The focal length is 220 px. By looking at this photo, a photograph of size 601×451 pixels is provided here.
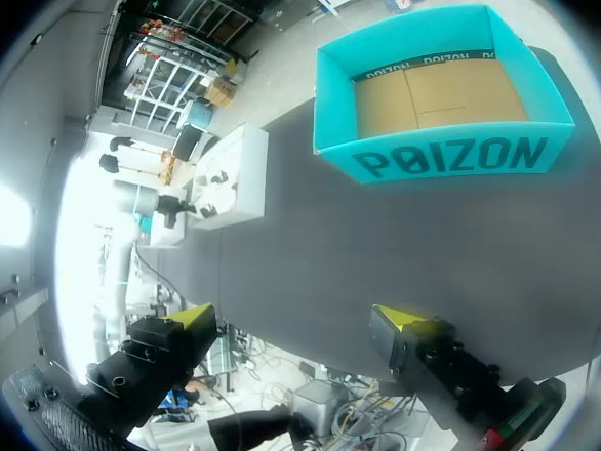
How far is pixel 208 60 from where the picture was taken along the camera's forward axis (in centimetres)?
243.6

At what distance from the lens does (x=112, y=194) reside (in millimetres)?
492

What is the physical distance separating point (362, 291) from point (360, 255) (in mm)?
71

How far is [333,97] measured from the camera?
1.221ft

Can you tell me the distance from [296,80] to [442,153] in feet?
6.97

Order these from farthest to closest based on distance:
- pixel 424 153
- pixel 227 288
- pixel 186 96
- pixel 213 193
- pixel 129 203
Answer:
1. pixel 186 96
2. pixel 213 193
3. pixel 227 288
4. pixel 129 203
5. pixel 424 153

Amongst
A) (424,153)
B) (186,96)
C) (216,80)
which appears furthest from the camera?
(186,96)

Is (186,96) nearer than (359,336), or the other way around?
(359,336)

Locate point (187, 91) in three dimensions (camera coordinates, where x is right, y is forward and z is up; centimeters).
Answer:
(-215.4, 316.0, 258.3)

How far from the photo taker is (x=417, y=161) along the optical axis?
0.930 ft

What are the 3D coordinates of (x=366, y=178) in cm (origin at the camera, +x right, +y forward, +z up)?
(12.6, 39.3, 8.9)

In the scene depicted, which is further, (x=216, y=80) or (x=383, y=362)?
(x=216, y=80)

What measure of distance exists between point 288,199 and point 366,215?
0.23 m

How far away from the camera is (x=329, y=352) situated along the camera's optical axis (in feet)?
1.39

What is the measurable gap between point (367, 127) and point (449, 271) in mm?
334

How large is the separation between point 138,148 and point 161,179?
3.110 feet

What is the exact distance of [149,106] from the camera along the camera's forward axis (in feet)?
11.13

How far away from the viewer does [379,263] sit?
385 mm

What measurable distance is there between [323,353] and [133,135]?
532.6 centimetres

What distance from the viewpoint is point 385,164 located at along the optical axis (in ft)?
1.04

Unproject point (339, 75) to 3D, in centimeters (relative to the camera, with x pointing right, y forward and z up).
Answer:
(9.2, 40.5, 34.5)

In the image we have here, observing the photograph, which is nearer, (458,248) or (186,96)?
(458,248)

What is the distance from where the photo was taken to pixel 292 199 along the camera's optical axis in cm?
55.9
